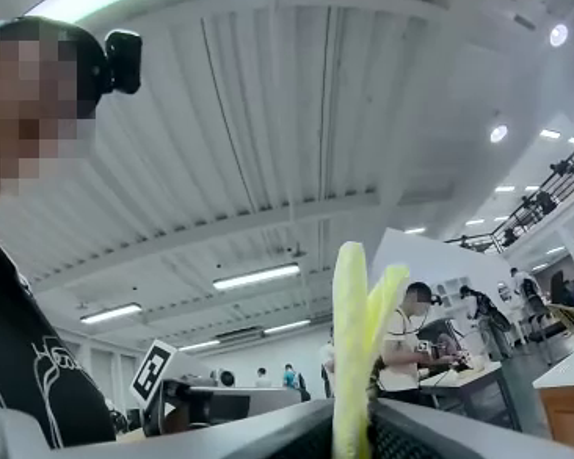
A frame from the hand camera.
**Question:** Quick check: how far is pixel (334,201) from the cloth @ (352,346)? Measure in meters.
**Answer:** ~2.66 metres

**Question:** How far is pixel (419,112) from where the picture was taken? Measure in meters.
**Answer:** ~1.69 metres

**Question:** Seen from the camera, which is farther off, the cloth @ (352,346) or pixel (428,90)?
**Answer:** Pixel (428,90)

